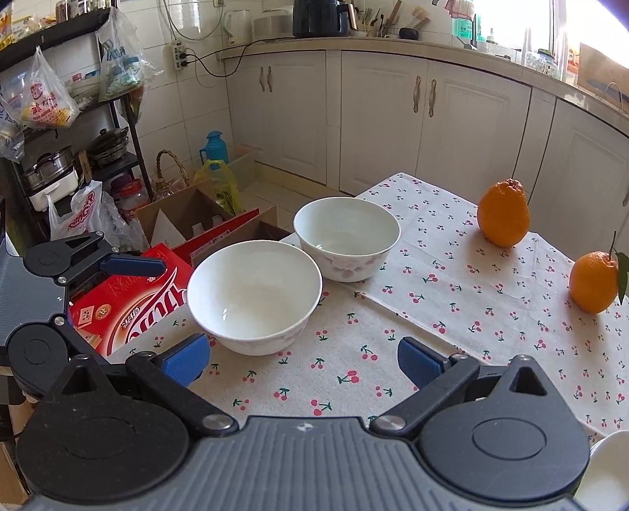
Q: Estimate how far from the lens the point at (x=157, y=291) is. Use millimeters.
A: 490 mm
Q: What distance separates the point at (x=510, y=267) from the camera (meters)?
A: 0.316 m
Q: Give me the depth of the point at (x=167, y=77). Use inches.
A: 47.6 in
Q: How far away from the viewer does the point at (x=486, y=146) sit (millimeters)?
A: 787 mm
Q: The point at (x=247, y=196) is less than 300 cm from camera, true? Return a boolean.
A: true
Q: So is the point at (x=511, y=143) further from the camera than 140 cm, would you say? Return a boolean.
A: false
